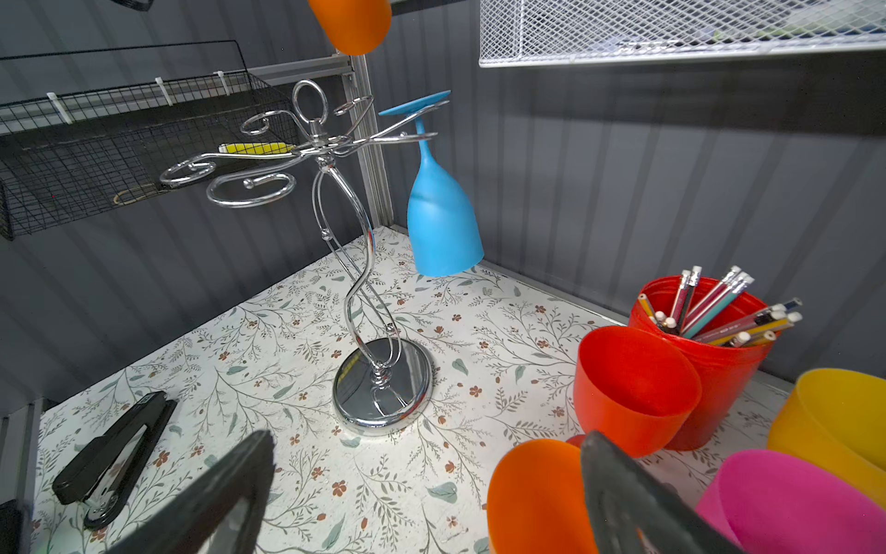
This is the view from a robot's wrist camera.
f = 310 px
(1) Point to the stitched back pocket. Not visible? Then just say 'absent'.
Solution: absent
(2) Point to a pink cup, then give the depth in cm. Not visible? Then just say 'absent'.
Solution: (790, 499), 19.0 cm
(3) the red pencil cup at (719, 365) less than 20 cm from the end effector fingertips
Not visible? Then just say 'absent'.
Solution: no
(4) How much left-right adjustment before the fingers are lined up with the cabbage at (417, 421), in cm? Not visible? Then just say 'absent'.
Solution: absent
